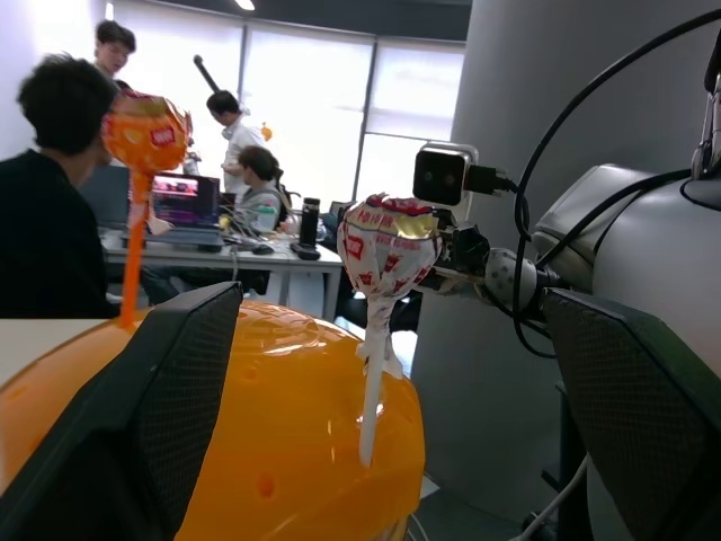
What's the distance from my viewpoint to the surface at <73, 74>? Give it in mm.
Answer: 918mm
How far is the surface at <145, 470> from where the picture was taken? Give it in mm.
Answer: 60mm
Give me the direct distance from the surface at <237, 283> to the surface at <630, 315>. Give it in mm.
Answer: 85mm
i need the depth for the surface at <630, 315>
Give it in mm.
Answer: 77mm
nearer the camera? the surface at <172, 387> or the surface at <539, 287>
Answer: the surface at <172, 387>
